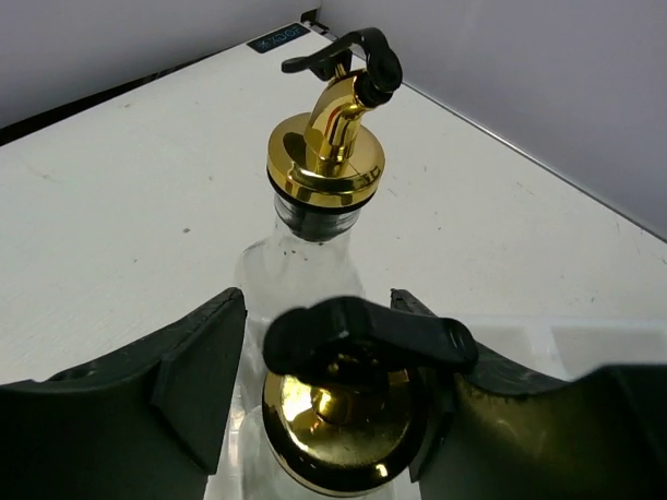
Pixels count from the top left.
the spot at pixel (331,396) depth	10 cm
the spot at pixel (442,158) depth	54 cm
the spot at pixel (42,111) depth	50 cm
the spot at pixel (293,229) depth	14 cm
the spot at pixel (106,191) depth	44 cm
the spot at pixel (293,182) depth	12 cm
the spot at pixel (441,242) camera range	46 cm
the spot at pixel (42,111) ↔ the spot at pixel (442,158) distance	48 cm
